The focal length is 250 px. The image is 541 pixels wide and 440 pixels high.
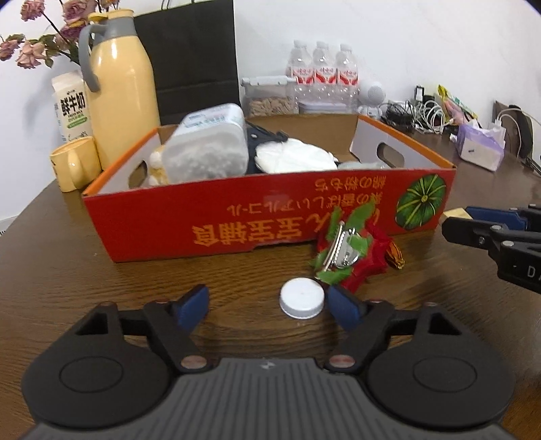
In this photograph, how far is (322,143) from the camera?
1.277 ft

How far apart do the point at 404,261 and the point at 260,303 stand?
0.391 feet

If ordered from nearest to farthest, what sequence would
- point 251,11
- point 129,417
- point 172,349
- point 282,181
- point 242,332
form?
point 129,417 < point 172,349 < point 242,332 < point 282,181 < point 251,11

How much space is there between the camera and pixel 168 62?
0.432m

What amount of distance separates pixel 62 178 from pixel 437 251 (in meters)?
0.556

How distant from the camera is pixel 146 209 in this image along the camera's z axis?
169 millimetres

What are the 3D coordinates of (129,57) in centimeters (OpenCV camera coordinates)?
(-24.3, -29.3, 31.6)

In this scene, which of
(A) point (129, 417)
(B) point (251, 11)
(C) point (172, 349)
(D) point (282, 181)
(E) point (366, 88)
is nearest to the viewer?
(A) point (129, 417)

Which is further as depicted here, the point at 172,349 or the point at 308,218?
the point at 308,218

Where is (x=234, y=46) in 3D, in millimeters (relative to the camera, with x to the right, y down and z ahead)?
(-74, -375, 428)

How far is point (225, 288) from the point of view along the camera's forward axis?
17.8 centimetres

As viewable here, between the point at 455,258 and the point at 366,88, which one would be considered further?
the point at 366,88

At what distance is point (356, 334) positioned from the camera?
0.241 feet

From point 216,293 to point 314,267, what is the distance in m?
0.074

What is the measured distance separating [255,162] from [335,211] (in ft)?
0.271

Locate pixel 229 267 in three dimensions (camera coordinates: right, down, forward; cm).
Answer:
(-3.1, 3.2, 19.5)

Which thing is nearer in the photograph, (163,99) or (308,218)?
(308,218)

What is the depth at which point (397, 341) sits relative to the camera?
131 millimetres

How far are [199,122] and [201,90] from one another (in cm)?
36.2

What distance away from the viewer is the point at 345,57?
0.542m

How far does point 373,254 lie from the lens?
15.4 centimetres

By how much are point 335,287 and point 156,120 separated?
1.483 feet

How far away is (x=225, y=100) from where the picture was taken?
19.54 inches
